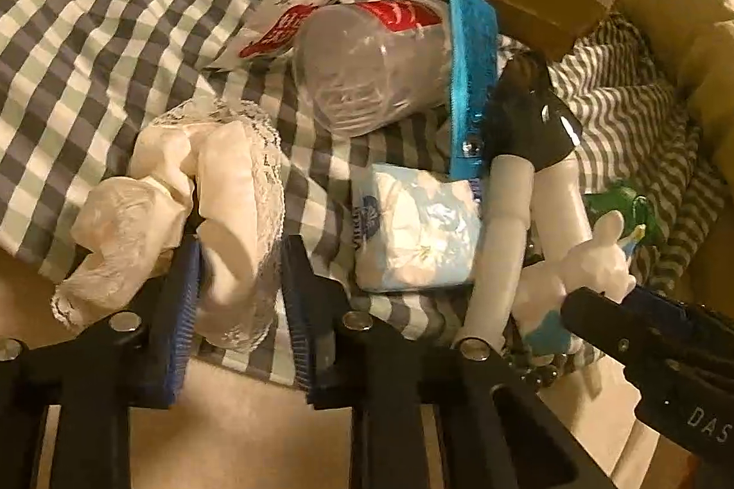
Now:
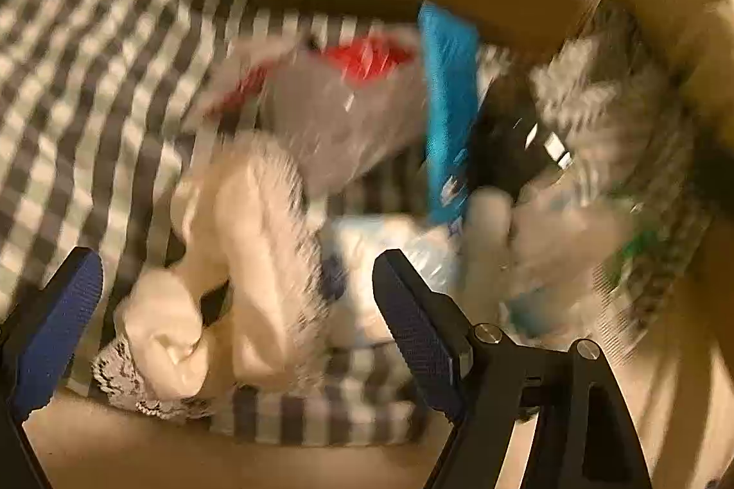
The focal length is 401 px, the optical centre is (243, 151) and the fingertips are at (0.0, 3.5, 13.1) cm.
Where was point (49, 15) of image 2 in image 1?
out of view
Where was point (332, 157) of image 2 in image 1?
[359, 106]
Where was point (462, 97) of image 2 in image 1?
[482, 62]
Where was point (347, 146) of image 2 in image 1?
[374, 96]
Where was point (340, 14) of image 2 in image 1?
out of view
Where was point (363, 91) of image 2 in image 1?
[393, 44]
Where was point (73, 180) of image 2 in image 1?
[107, 97]
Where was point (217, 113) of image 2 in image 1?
[251, 55]
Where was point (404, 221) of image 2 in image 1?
[428, 172]
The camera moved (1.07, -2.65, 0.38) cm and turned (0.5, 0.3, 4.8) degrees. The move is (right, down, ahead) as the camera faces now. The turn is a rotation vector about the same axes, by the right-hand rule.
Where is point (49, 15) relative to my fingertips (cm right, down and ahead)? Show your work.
Match in image 1: out of view, so can't triangulate
Depth: about 17.9 cm
Right of the camera: about -9.9 cm
Down from the camera: about -6.9 cm
Offset = (right, down, depth) - fingertips = (-9.9, -6.9, 17.9) - (0.0, 3.5, 13.1) = (-9.9, -10.4, 4.8) cm
Between the fingers? no
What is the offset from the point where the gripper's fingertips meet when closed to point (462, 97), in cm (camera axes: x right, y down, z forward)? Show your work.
Match in image 1: (482, 62)
Lens distortion: too large to triangulate
Depth: about 16.4 cm
Right of the camera: about 10.1 cm
Down from the camera: about -2.5 cm
Offset = (right, down, depth) - fingertips = (10.1, -2.5, 16.4) - (0.0, 3.5, 13.1) = (10.1, -6.0, 3.3) cm
Between the fingers? no
